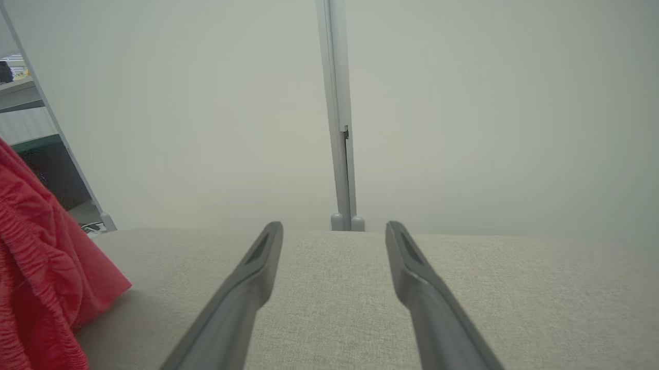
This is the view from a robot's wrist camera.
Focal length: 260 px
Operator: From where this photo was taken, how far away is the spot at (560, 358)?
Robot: 8.0 inches
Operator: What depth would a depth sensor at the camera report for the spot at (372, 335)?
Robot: 9.4 inches
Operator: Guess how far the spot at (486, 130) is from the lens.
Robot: 23.2 inches
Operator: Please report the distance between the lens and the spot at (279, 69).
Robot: 26.0 inches
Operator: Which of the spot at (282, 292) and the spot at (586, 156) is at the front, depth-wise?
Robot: The spot at (282, 292)
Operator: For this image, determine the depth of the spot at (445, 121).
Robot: 23.8 inches
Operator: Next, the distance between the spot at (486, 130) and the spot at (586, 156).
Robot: 9.0 inches
